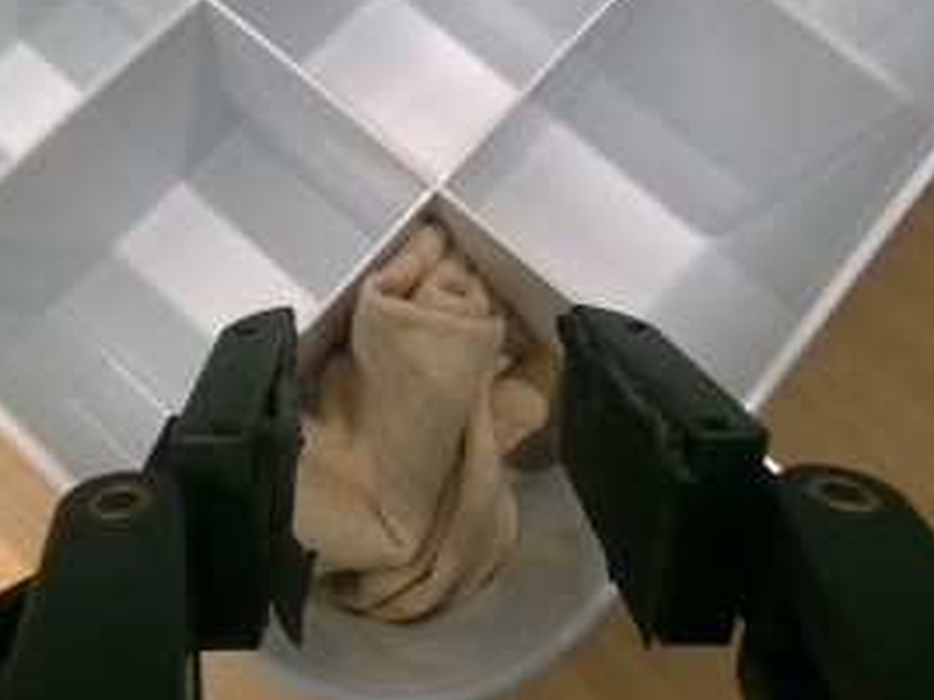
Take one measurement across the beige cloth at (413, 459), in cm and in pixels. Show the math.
Actual size ≈ 6.9 cm
Edges: (374, 616), (464, 256)
Size in the image = √((464 − 374)² + (616 − 256)²) = 371 px
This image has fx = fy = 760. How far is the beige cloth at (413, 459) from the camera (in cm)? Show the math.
Distance = focal length × actual size / size in the image = 760 × 6.9 / 371 = 14.1 cm
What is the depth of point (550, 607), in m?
0.114
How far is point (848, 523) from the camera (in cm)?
6.0
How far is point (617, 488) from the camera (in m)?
0.080
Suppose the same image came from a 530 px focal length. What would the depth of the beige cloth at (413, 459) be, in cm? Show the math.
Distance = focal length × actual size / size in the image = 530 × 6.9 / 371 = 9.9 cm
